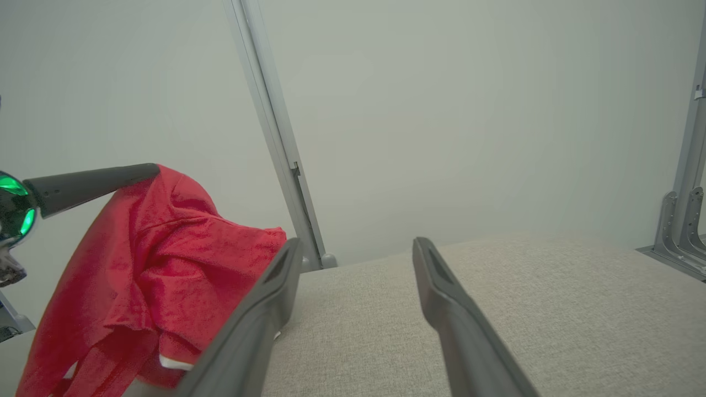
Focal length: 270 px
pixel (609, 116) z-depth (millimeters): 612
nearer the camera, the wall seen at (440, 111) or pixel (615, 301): pixel (615, 301)
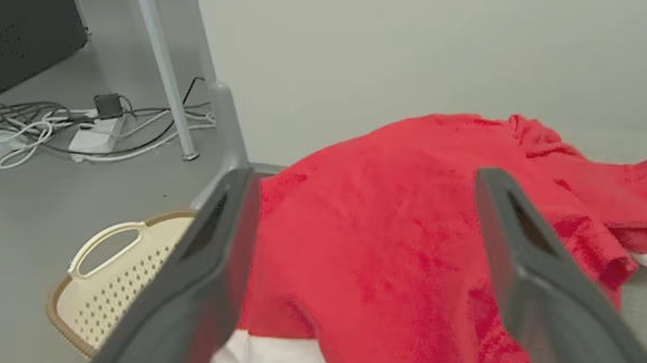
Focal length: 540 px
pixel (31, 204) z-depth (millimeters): 1218
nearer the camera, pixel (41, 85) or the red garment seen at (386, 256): red garment seen at (386, 256)
